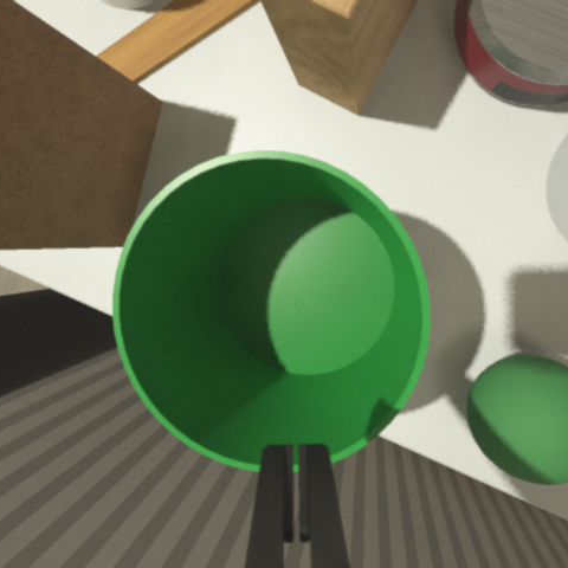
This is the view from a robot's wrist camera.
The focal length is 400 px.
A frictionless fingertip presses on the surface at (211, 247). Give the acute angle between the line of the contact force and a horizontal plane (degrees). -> 3°
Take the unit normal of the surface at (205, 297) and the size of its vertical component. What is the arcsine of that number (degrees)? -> 3°
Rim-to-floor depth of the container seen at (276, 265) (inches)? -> 3.4 inches
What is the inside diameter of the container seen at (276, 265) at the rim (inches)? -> 4.1 inches
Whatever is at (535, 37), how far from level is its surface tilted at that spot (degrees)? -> 0°
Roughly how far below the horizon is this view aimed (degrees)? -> 76°
